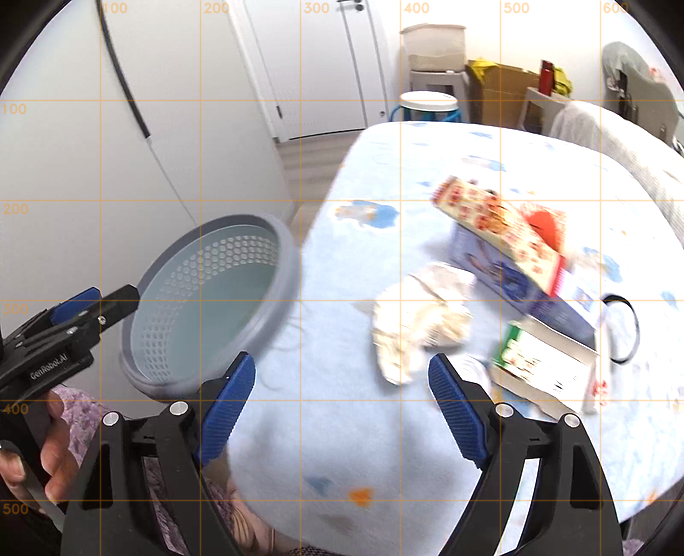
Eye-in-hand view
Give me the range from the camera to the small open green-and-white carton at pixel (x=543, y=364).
133 mm.
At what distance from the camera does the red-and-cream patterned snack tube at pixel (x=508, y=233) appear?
158 mm.
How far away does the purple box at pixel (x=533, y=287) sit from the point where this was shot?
162 mm.
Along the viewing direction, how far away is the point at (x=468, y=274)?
170 mm.
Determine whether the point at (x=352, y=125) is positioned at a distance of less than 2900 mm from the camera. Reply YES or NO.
YES.
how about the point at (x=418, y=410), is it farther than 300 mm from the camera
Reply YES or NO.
NO.
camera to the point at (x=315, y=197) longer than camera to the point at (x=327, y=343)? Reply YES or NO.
YES.
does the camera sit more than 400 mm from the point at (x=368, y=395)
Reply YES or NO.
NO.
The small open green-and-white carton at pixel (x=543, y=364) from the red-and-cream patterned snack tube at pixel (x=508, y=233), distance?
95 mm.
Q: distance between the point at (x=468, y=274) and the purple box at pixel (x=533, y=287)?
58 mm.
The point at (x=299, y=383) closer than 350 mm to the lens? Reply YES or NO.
YES.
